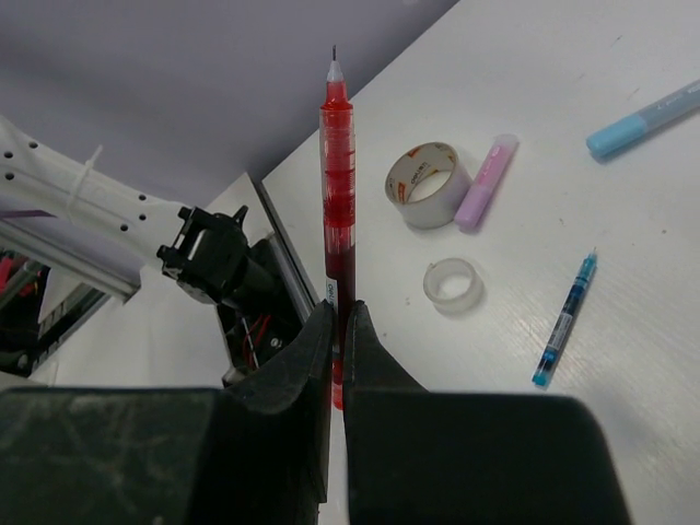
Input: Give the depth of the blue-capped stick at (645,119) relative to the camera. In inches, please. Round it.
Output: 15 in
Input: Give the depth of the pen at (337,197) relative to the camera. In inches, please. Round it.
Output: 5 in
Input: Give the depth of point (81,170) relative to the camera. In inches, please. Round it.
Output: 16 in
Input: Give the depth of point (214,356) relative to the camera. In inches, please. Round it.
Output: 22 in
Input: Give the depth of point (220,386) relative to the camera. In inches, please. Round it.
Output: 20 in
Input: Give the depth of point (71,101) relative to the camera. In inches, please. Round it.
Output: 23 in
